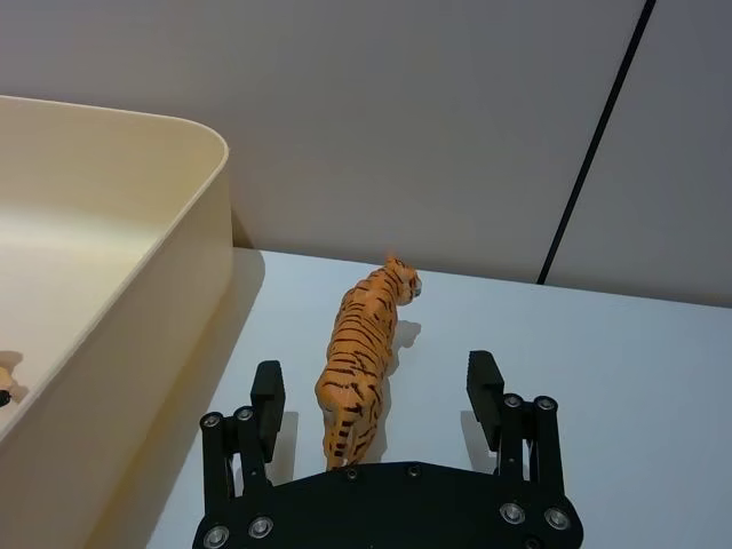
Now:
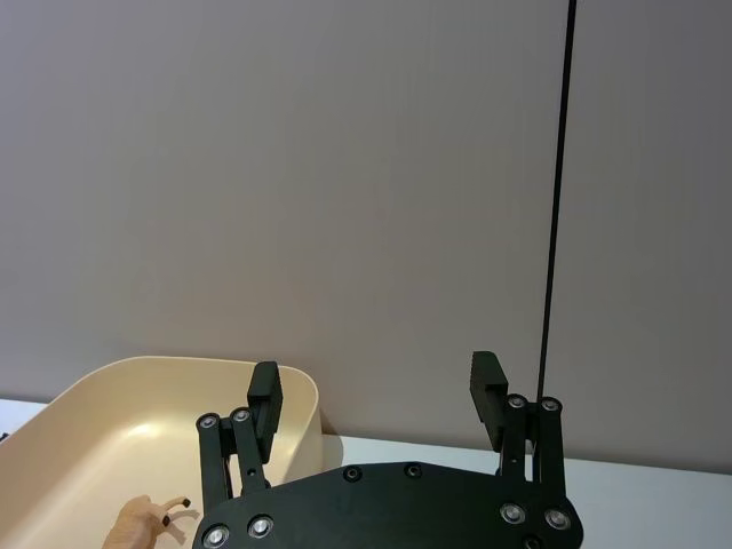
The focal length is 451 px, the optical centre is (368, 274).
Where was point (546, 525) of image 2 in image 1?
on the gripper
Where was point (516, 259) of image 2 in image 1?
out of view
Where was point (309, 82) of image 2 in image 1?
out of view
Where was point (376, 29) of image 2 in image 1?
out of view
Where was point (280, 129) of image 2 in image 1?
out of view
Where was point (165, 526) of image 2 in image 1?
out of view
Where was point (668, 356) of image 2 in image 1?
out of view
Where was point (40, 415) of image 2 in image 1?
out of view
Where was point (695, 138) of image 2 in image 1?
out of view
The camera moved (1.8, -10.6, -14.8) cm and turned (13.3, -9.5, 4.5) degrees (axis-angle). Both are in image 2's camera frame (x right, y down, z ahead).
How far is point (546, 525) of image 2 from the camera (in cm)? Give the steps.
Match in image 1: it moves with the camera, so can't triangulate
Estimated depth ≈ 10.0 cm
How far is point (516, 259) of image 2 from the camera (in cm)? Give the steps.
Match in image 1: out of view, so can't triangulate
Estimated depth ≈ 34.0 cm
